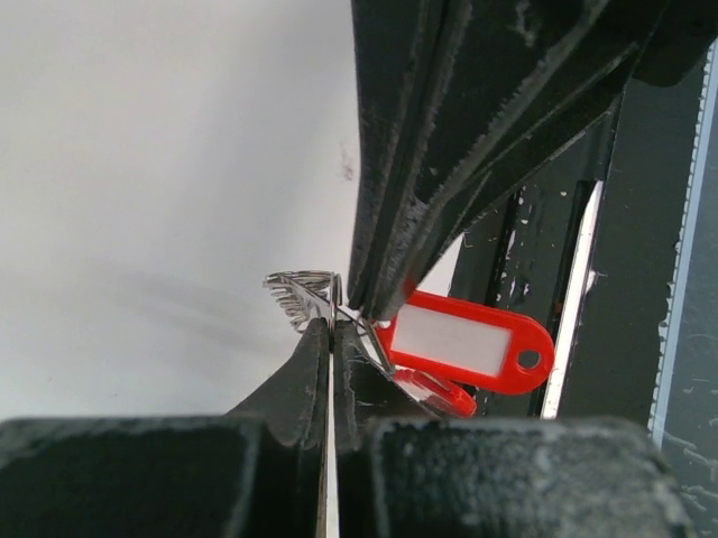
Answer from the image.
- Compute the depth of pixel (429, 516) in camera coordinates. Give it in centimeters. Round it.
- about 3 cm
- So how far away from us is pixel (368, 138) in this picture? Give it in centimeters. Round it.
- about 9 cm
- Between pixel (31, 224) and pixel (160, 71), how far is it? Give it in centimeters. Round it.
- about 18 cm
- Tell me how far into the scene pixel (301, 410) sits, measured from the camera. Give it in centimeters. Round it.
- about 8 cm
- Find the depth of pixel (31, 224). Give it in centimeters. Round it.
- about 42 cm
